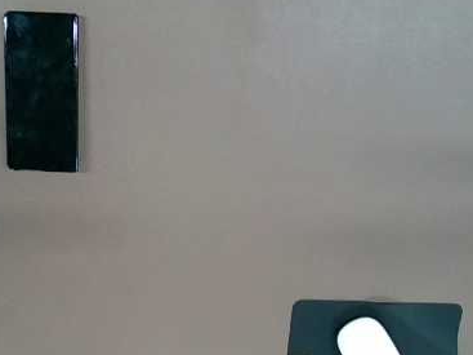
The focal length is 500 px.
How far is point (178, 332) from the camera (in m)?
0.573
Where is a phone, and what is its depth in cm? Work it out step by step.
Location: (38, 39)
Edges: (41, 13), (41, 169)
Apparent span = 169 − 13 = 156 px
Real span ≈ 15.4 cm
Distance = focal length × real span / apparent span = 500 × 15.4 / 156 = 49.4 cm
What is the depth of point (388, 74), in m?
0.513
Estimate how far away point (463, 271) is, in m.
0.571
